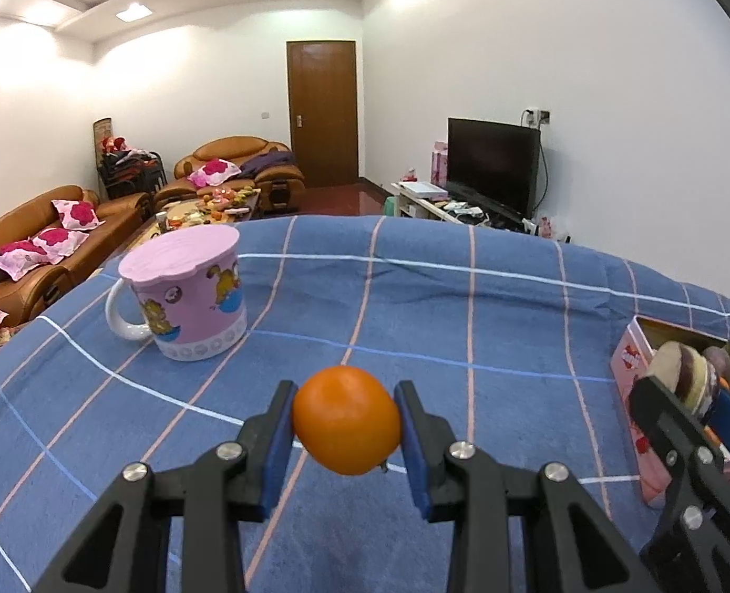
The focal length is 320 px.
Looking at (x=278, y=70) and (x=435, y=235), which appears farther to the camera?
(x=278, y=70)

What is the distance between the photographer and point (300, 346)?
0.792ft

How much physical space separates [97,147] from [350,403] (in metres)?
4.70

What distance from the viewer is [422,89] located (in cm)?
231.8

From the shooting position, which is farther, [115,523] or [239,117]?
[239,117]

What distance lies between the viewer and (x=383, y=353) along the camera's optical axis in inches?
9.27

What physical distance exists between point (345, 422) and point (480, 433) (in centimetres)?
12.1

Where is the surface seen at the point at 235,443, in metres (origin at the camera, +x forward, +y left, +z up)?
(0.075, 0.035, -0.039)

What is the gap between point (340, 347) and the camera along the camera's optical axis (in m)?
0.24

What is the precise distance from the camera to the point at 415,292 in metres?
0.28

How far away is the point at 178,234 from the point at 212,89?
13.590ft

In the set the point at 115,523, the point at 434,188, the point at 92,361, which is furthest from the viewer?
the point at 434,188

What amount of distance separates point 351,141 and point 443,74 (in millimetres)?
2182

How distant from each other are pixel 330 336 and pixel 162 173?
4.11 meters

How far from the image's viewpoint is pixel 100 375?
19.4 cm

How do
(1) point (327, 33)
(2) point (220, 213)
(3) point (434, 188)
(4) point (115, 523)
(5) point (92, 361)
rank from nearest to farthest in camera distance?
(4) point (115, 523) → (5) point (92, 361) → (2) point (220, 213) → (3) point (434, 188) → (1) point (327, 33)

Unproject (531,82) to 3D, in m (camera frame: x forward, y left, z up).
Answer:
(1.237, -0.885, 1.117)

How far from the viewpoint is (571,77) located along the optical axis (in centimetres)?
98.9

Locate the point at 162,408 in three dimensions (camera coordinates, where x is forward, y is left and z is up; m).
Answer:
(0.178, 0.138, -0.076)

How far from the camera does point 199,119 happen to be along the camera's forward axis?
317.9cm

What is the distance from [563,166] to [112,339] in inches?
65.94

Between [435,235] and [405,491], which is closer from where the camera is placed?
[405,491]

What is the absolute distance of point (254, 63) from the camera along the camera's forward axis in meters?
3.06
